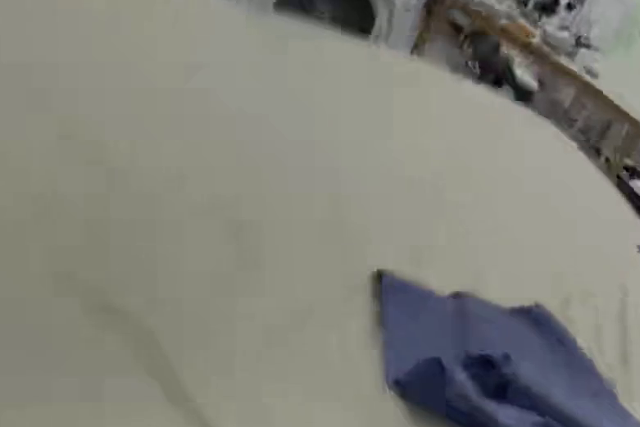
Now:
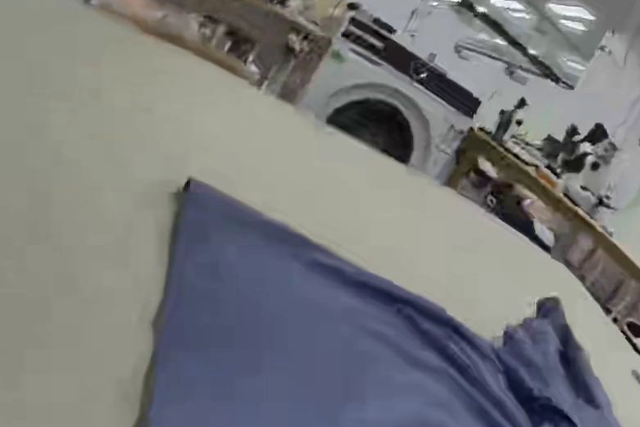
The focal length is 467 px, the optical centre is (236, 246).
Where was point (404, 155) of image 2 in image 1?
[366, 24]
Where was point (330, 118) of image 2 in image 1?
[279, 1]
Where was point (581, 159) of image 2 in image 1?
[555, 0]
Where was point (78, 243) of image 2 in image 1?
out of view
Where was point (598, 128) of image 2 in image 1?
out of view
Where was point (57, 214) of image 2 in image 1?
out of view
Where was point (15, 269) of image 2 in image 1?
out of view
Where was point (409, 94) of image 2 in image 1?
out of view
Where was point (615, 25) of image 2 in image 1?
out of view
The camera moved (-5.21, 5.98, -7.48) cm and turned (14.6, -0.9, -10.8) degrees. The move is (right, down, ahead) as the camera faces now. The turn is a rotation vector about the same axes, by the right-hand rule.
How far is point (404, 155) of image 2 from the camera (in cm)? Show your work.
In image 1: (366, 24)
Lens distortion: too large to triangulate
Depth ≈ 162.0 cm
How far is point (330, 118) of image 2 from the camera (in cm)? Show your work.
In image 1: (279, 1)
Lens distortion: too large to triangulate
Depth ≈ 157.1 cm
